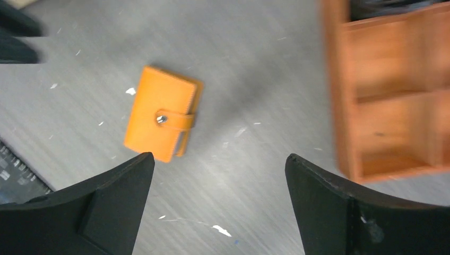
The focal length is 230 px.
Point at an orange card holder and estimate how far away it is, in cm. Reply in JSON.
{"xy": [169, 91], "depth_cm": 27.3}
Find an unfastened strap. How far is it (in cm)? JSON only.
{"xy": [180, 121], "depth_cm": 28.0}
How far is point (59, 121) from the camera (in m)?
0.317
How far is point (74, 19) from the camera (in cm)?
29.0
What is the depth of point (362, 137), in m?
0.296
